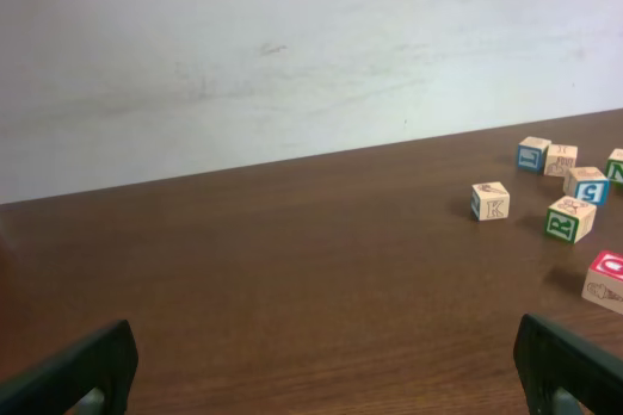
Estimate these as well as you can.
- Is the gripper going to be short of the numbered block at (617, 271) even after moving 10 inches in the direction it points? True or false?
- false
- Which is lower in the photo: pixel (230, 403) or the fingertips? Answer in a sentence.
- In the photo, pixel (230, 403) appears lower than the fingertips.
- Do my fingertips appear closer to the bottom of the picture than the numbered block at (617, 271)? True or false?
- True.
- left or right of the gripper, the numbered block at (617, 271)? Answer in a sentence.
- I'm going with right.
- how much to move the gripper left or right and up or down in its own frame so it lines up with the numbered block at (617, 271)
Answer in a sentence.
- It's 8.6 inches right and 4.0 inches down.
